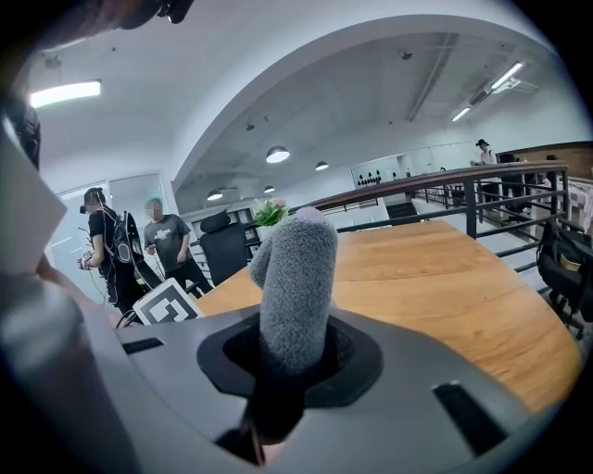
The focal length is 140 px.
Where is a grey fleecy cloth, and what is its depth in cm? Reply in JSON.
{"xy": [293, 266], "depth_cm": 6.8}
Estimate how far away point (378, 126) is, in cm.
337.0
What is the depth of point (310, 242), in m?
0.07
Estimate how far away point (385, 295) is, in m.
0.27
